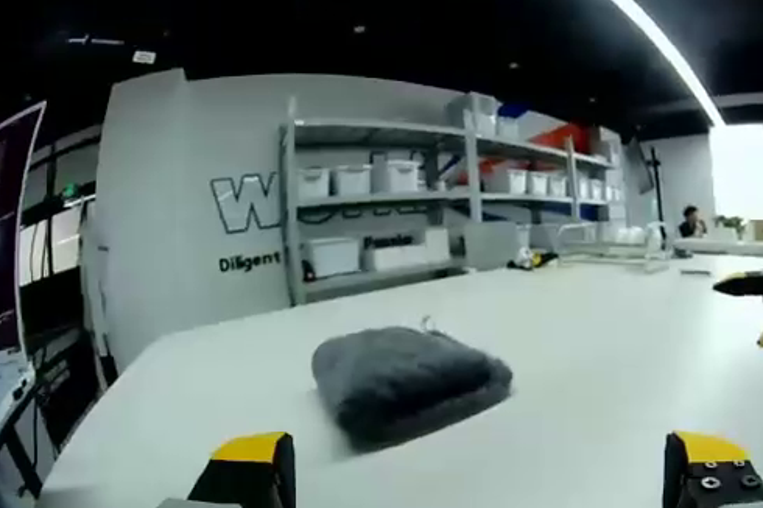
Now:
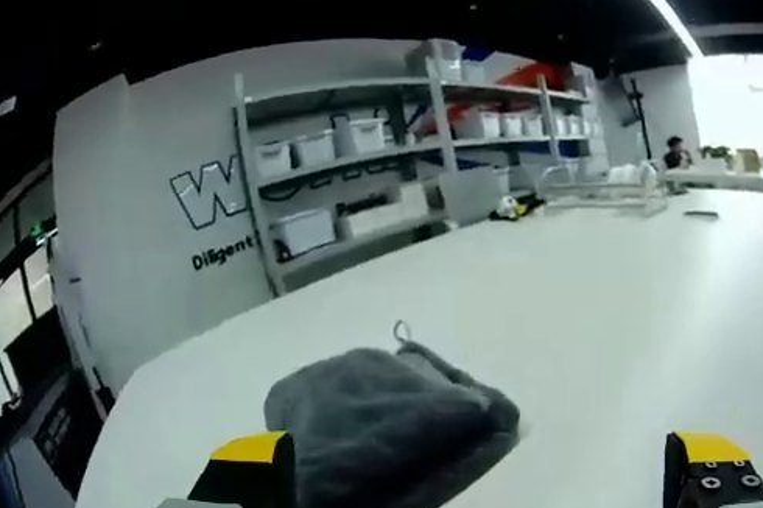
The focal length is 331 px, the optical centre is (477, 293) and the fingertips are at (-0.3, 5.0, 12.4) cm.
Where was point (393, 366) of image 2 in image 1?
[421, 337]
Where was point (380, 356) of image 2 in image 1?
[412, 331]
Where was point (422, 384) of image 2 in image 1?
[445, 345]
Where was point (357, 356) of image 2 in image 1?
[393, 330]
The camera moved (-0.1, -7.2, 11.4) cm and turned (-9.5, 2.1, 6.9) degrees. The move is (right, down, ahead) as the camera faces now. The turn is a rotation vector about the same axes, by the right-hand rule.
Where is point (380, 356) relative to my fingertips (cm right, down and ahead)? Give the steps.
Match in image 1: (412, 331)
Lens distortion: small
Without the rotation = (412, 331) rotated by (9.5, -2.1, -6.9) degrees = (402, 284)
Parallax in y = 284 - 356 = -72 px
Pixels from centre = 284 - 293 = -9 px
Depth = (focal length * move down - pixels from centre * move ahead) / parallax = (331 * (-7.2) - (-9) * 11.4) / (-72) = (-2383.2 - (-102.6)) / (-72) = -2280.6 / (-72) = 31.7 cm
Right of the camera ≈ -9.7 cm
Down from the camera ≈ 6.3 cm
From the fingertips = (right, down, depth) - fingertips = (-9.7, 6.3, 31.7) - (-0.3, 5.0, 12.4) = (-9.4, 1.3, 19.3) cm
Is that point where the fingertips would close? no
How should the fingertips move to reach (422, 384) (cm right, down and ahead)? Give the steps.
Match in image 1: (445, 345)
Lens distortion: small
Without the rotation = (445, 345) rotated by (9.5, -2.1, -6.9) degrees = (436, 294)
Parallax in y = 294 - 384 = -90 px
Pixels from centre = 294 - 293 = 1 px
Depth = (focal length * move down - pixels from centre * move ahead) / parallax = (331 * (-7.2) - 1 * 11.4) / (-90) = (-2383.2 - 11.4) / (-90) = -2394.6 / (-90) = 26.6 cm
Right of the camera ≈ -4.6 cm
Down from the camera ≈ 7.5 cm
From the fingertips = (right, down, depth) - fingertips = (-4.6, 7.5, 26.6) - (-0.3, 5.0, 12.4) = (-4.3, 2.5, 14.2) cm
Is that point where the fingertips would close? no
